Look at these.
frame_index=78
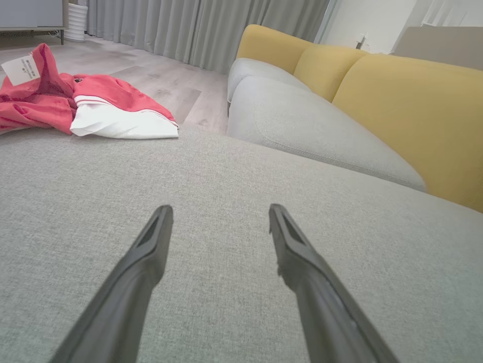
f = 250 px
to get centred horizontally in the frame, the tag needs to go right.
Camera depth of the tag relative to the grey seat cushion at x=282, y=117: closer.
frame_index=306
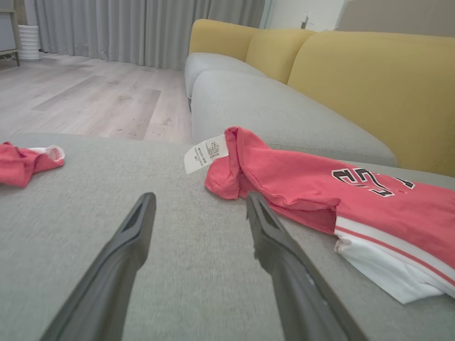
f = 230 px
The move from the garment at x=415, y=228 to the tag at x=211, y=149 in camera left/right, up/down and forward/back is 186mm left, 79mm up and 50mm forward.
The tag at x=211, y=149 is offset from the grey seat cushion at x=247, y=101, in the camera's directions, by 150mm left, 239mm down and 535mm back.
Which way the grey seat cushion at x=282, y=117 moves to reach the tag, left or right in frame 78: left.
